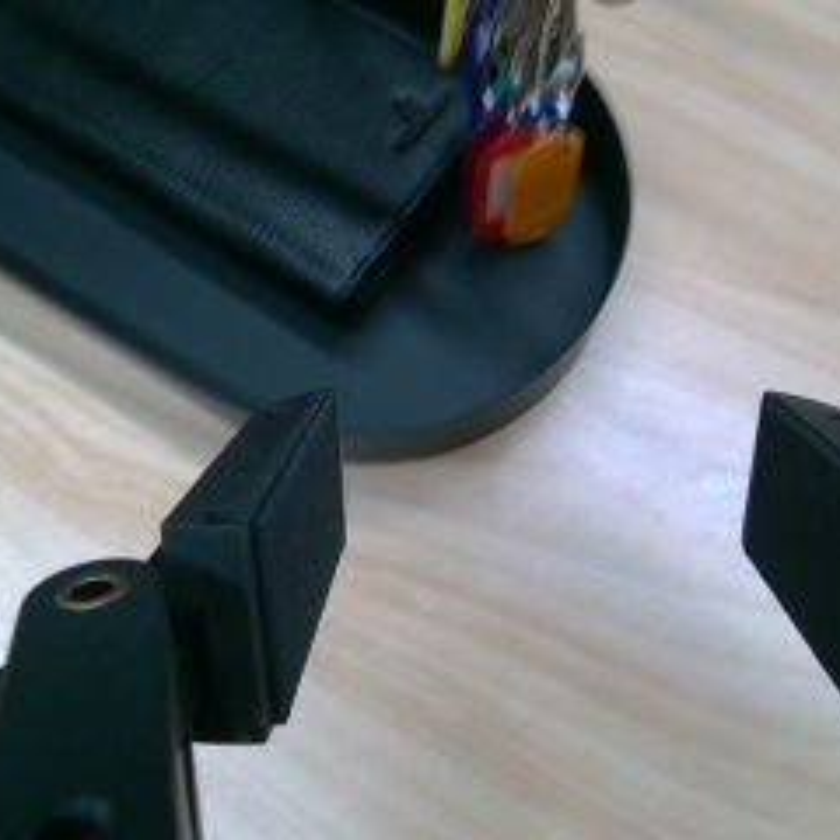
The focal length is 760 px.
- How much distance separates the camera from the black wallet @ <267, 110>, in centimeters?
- 23.1 centimeters
